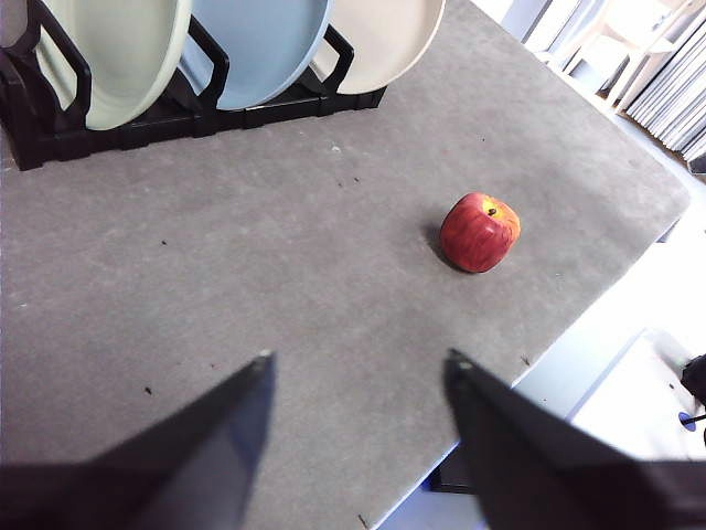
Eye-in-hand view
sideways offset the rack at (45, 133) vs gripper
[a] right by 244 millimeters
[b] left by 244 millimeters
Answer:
[b]
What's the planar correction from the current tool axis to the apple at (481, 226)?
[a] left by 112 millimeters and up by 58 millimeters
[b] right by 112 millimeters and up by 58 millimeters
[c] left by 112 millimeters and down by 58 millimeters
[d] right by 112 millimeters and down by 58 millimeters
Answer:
[d]
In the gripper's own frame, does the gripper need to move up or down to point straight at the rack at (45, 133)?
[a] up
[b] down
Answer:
[a]
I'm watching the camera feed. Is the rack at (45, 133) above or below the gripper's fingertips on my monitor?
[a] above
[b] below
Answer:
[a]
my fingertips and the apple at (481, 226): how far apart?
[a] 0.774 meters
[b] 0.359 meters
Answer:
[b]
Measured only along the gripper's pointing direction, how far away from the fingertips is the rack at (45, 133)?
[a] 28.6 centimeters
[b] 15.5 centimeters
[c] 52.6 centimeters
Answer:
[a]
